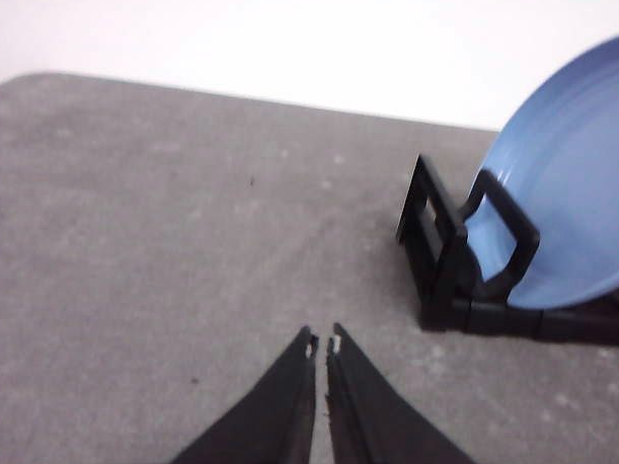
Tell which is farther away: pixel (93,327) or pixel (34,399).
pixel (93,327)
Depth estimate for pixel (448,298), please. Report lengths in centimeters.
30.2 cm
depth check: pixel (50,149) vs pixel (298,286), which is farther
pixel (50,149)
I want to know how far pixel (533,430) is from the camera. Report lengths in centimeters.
25.5 cm
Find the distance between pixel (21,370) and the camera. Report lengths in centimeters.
24.8 cm
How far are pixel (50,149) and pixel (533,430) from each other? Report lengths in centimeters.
48.5 cm
